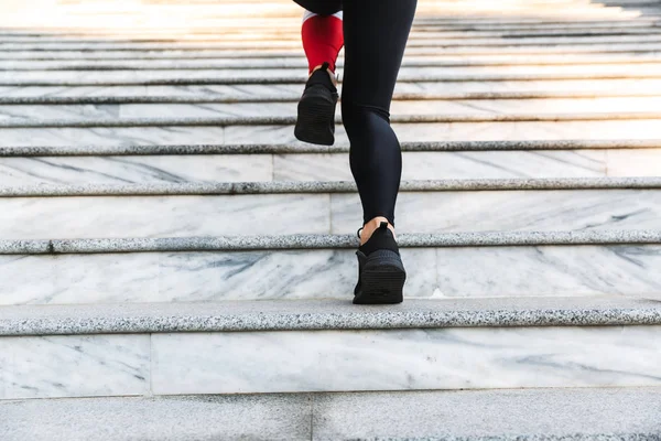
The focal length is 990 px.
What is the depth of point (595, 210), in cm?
261.5
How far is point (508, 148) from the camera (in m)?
2.884
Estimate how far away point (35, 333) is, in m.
2.110
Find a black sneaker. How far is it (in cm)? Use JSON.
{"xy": [317, 109], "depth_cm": 244.0}
